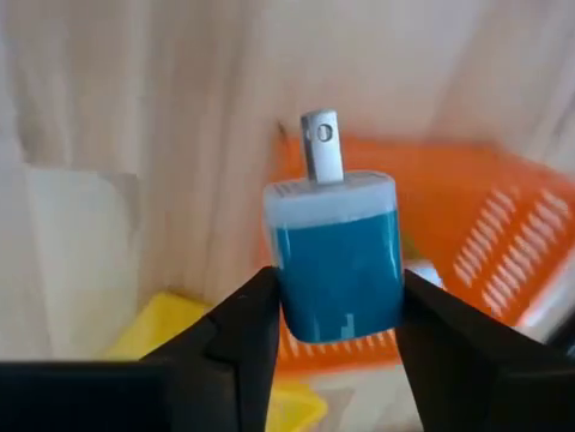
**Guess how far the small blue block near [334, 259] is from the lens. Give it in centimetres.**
8.3

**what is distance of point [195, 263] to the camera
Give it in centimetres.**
20.9

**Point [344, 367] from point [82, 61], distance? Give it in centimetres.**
17.6

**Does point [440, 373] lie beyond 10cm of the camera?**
No

